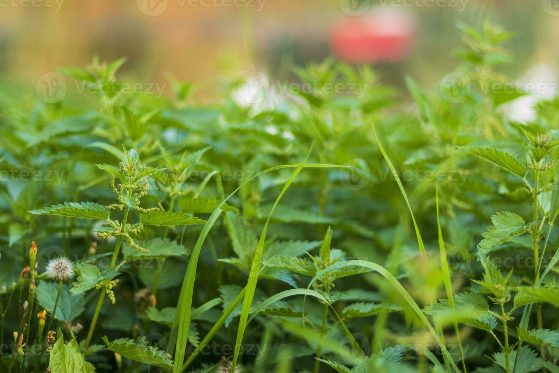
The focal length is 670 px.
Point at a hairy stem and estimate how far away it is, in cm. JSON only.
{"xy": [111, 266], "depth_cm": 81.4}
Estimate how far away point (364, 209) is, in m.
1.216
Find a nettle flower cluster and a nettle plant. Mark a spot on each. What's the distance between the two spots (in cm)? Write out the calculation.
Nettle flower cluster: pixel (127, 195), depth: about 80.0 cm
Nettle plant: pixel (123, 232), depth: about 79.8 cm
Gap across the image: about 4.4 cm
Depth gap = 80.0 - 79.8 = 0.2 cm
Distance = sqrt(gap across the image^2 + depth gap^2) = sqrt(4.4^2 + 0.2^2) = 4.4 cm
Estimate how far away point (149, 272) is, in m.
0.953
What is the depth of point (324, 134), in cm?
111.1
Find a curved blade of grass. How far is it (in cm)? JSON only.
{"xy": [402, 191], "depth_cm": 81.0}
